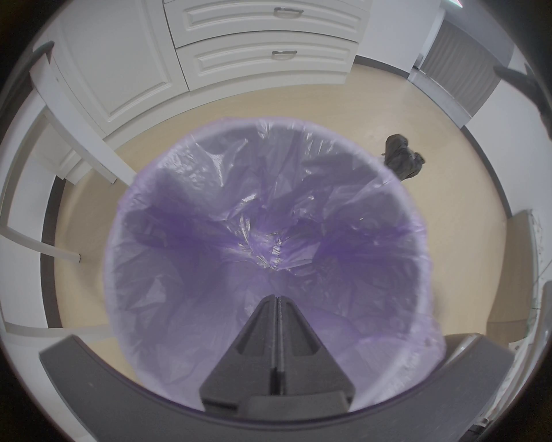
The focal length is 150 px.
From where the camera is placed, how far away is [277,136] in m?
0.105

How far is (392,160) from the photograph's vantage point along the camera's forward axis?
0.858 feet

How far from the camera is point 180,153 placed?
0.302 ft

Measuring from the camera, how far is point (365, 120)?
0.491m

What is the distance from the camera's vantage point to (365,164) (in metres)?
0.093

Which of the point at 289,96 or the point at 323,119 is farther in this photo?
the point at 289,96

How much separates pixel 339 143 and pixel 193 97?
0.683m

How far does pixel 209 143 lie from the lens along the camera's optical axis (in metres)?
0.100

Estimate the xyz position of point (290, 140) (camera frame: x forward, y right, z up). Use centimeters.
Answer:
(10.7, 1.1, 6.3)

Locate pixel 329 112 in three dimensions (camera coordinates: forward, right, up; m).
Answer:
(0.491, 0.217, 0.438)

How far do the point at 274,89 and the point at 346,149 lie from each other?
2.334 feet

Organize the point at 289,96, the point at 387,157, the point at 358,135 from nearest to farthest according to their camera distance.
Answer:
the point at 387,157, the point at 358,135, the point at 289,96

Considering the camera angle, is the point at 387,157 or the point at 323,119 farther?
the point at 323,119

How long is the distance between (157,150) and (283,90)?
1.918 feet

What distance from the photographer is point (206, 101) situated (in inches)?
19.35

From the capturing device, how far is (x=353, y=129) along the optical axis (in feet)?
1.507

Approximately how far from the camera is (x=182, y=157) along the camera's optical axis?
0.305 ft

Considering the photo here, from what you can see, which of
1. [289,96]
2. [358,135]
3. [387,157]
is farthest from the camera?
[289,96]

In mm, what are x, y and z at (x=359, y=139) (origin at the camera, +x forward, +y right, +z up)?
(442, 298, 293)

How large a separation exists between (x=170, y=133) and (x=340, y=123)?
2.110 feet

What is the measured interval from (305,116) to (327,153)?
0.499 metres

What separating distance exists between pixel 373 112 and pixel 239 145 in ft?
2.635

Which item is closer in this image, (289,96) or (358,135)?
(358,135)
